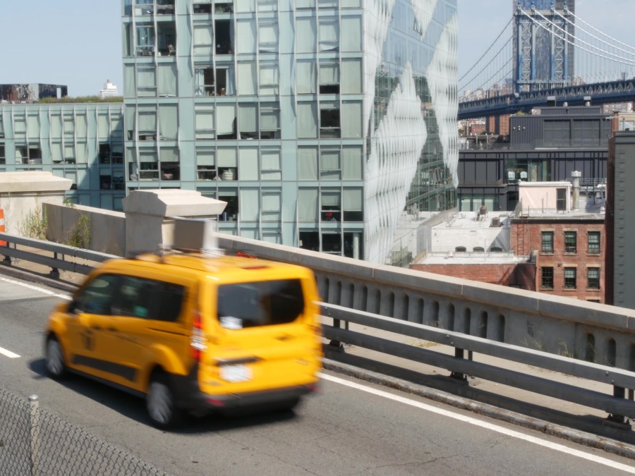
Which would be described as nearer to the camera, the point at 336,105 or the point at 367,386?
the point at 367,386

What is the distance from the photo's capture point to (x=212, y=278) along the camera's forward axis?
927cm

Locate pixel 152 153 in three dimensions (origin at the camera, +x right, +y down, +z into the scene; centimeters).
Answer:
(-858, -439, 5293)

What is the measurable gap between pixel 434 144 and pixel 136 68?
26.5 metres

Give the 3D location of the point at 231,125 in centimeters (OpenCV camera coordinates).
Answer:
(-434, -568, 5170)

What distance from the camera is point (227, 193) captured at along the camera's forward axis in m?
52.0

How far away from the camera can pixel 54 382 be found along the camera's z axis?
1124 centimetres

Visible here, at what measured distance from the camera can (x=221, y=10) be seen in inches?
2009

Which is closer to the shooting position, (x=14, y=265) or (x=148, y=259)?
(x=148, y=259)

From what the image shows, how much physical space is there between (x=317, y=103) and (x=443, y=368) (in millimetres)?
40469

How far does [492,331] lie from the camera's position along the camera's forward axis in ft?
37.2

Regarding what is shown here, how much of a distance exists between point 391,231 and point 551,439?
47859 millimetres

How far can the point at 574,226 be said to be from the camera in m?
74.1

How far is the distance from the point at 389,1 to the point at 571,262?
2863cm

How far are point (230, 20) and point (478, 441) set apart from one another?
44.0 m

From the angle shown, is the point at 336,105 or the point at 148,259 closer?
the point at 148,259

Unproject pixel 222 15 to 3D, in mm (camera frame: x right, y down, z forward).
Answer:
(-4735, -11089, 50946)

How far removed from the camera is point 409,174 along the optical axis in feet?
203

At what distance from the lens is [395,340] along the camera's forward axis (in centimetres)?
1268

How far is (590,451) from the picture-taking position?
29.0 ft

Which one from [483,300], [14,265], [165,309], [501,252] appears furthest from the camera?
[501,252]

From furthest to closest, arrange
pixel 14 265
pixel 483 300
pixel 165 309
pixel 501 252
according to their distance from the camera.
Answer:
pixel 501 252
pixel 14 265
pixel 483 300
pixel 165 309

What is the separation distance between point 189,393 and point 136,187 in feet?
150
